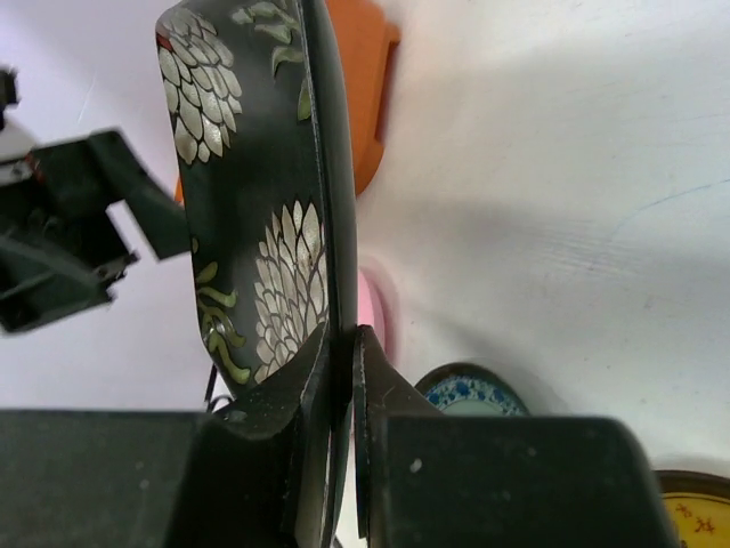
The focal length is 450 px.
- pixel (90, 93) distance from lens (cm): 73.1
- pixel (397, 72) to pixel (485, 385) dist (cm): 37.9
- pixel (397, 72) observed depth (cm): 51.3
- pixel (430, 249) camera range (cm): 39.6
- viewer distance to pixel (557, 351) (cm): 26.9
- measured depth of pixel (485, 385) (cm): 30.1
